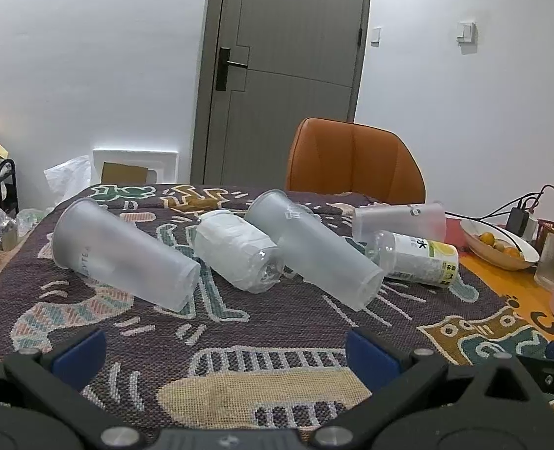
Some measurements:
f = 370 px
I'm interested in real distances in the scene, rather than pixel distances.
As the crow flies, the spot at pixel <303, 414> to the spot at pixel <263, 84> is 178 cm.
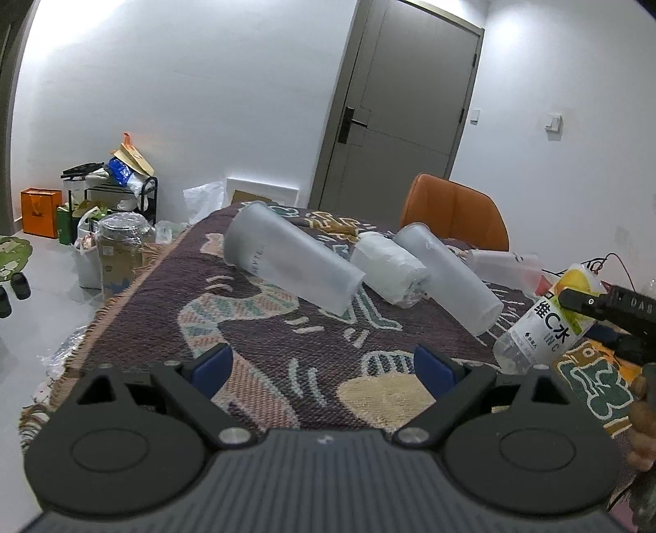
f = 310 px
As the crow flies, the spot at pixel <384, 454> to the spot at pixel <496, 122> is 186 cm.
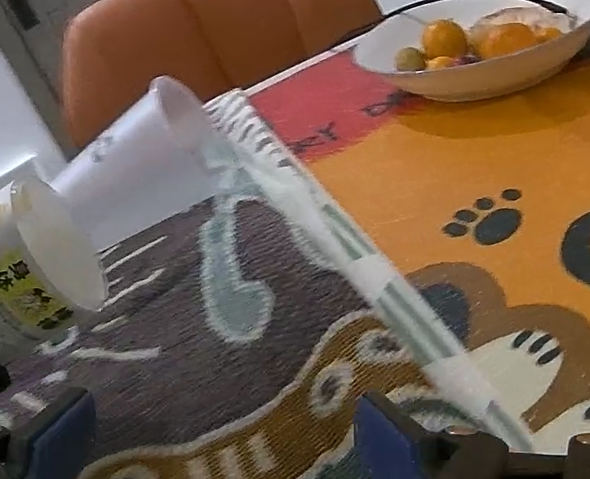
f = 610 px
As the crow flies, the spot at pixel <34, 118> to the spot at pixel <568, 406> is 175 cm.
